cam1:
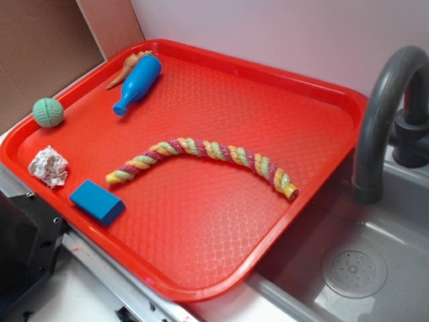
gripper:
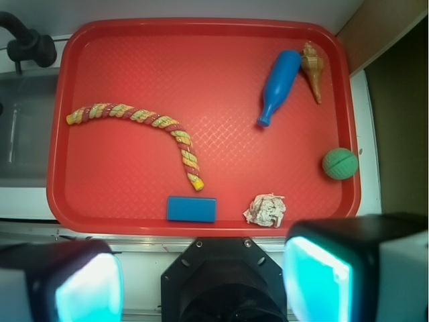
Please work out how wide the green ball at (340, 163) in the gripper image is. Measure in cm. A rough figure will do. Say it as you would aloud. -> Four centimetres
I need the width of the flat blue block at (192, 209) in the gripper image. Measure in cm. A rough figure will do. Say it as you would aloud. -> Three centimetres
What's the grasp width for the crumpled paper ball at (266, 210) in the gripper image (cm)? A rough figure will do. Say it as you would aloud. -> Four centimetres
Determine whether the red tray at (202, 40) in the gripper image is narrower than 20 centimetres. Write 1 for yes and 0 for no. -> 0
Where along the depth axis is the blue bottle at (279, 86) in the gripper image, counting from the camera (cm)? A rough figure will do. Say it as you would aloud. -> Twenty-nine centimetres
